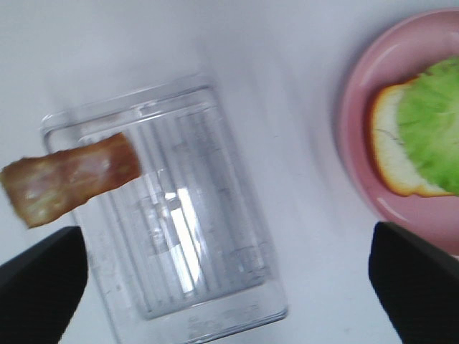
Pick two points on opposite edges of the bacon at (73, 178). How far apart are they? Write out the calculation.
Real size ≈ 4.4 cm
Opposite edges: (60, 151), (85, 202)
Size in pixels = √((85 - 60)² + (202 - 151)²) = 57 px
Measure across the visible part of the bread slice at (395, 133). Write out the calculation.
Real size ≈ 9.2 cm
Opposite edges: (380, 91), (419, 195)
Size in pixels = √((419 - 380)² + (195 - 91)²) = 111 px
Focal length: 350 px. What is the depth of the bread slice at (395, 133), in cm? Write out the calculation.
Depth = focal length × real size / size in pixels = 350 × 9.2 / 111 = 29.0 cm
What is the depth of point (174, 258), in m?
0.32
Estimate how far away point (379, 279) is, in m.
0.12
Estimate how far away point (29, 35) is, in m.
0.30
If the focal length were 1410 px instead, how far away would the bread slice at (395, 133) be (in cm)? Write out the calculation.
Depth = focal length × real size / size in pixels = 1410 × 9.2 / 111 = 116.9 cm
